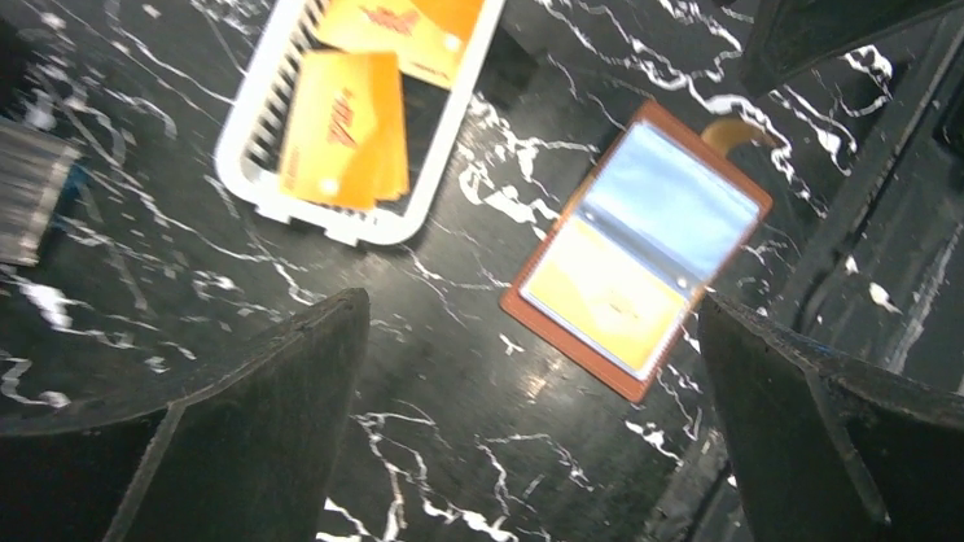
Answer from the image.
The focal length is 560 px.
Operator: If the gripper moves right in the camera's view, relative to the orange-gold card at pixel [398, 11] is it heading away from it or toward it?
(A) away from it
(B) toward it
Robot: A
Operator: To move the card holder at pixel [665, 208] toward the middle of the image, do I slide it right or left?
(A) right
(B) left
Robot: B
